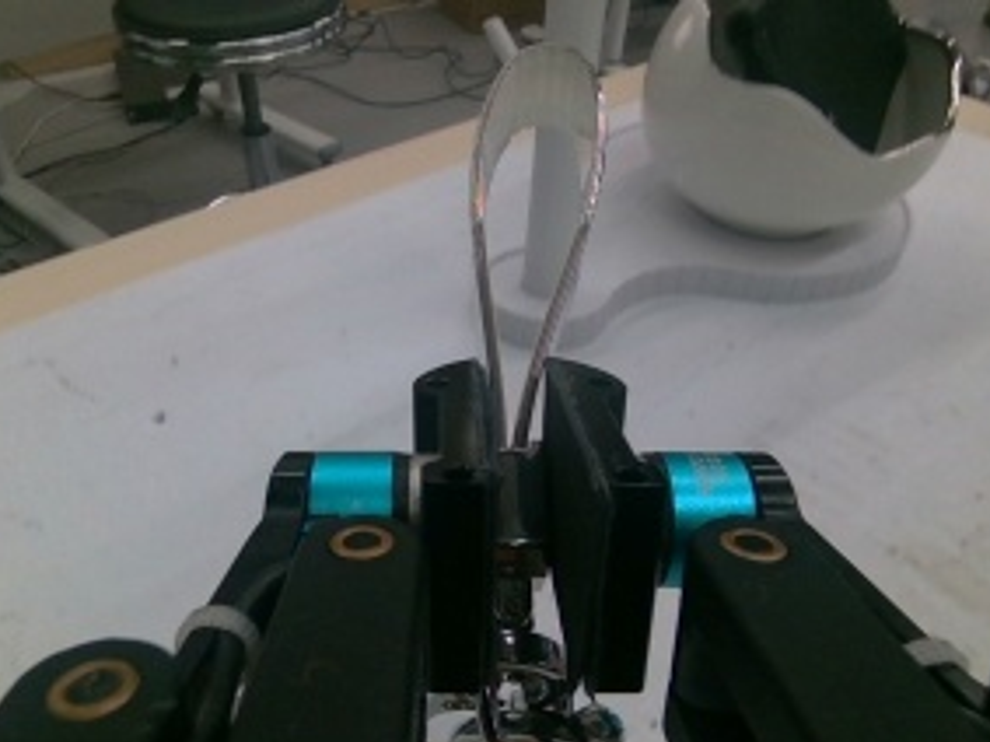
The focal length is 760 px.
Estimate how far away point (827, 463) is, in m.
0.28
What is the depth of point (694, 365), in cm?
31.3
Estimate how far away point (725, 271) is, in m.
0.34
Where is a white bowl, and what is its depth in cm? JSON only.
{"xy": [750, 148], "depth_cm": 31.3}
